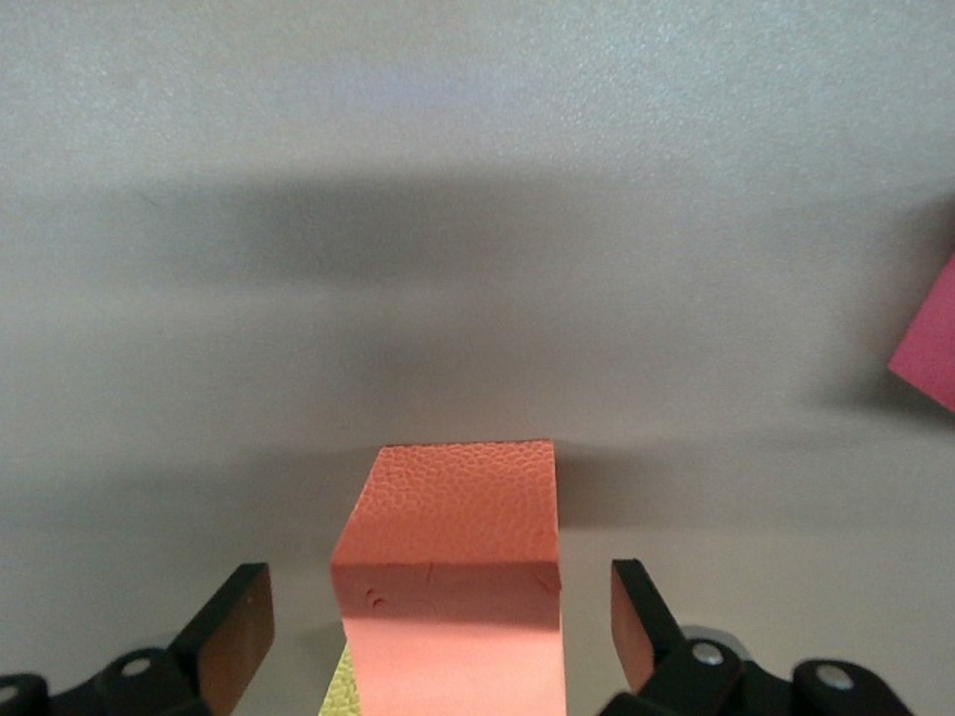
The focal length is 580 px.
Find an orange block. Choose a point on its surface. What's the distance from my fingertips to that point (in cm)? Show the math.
Where the fingertips would meet: pixel (442, 570), depth ≈ 16.4 cm
Orange block: pixel (452, 575), depth ≈ 14.4 cm
Ahead = object depth - fingertip depth = 14.4 - 16.4 = -2.0 cm
Right of the fingertips ≈ 0.4 cm
Down from the fingertips ≈ -0.6 cm
Distance = sqrt(ahead^2 + right^2 + down^2) = sqrt((-2.0)^2 + 0.4^2 + (-0.6)^2) = 2.1 cm
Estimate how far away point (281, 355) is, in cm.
19.0
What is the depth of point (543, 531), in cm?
15.2
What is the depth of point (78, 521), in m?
0.226
